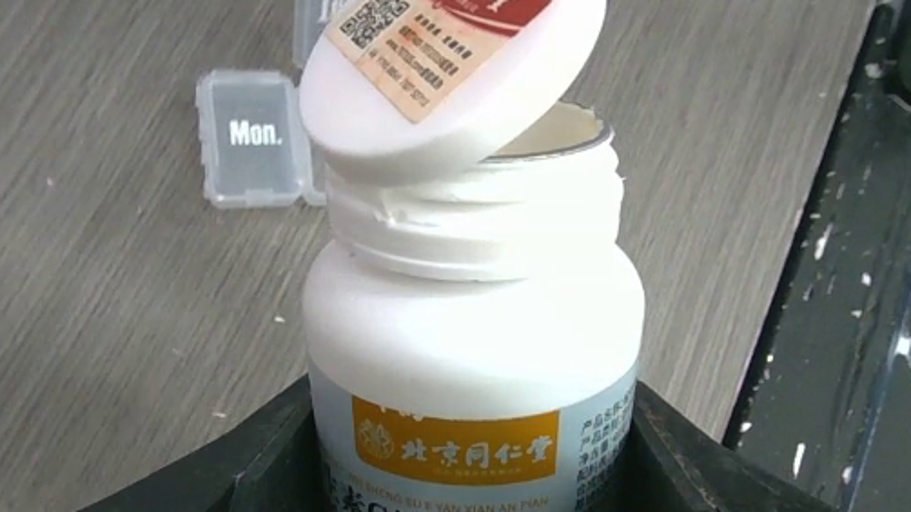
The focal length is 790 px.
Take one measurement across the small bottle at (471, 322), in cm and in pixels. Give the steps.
Actual size ≈ 4.5 cm
Endpoints: (306, 339), (644, 305)
Apparent size = sqrt((644 - 306)^2 + (339 - 305)^2) = 340 px
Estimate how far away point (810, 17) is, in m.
0.359
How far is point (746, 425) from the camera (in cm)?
31.5
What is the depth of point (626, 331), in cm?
10.5
